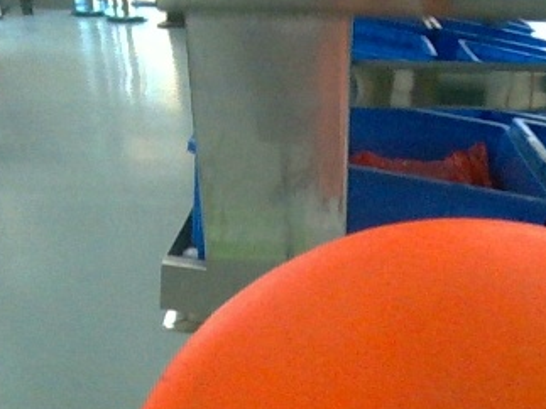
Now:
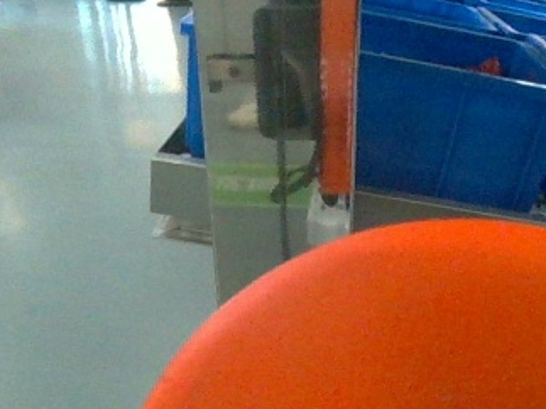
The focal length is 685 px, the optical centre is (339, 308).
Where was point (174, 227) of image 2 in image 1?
[181, 319]
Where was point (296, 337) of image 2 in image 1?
moved
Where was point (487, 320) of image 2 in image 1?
moved
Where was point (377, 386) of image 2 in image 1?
moved
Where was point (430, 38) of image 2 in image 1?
[420, 123]
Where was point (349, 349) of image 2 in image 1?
moved
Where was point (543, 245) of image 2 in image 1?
on the gripper
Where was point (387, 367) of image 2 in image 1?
moved
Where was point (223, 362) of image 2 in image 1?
on the gripper
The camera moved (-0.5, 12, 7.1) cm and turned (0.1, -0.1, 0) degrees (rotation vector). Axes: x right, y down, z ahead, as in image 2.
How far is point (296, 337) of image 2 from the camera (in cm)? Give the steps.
Same point in image 1: it moved, so can't triangulate
Depth: about 7.6 cm
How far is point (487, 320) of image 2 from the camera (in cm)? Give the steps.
Same point in image 1: it moved, so can't triangulate
Depth: about 7.4 cm
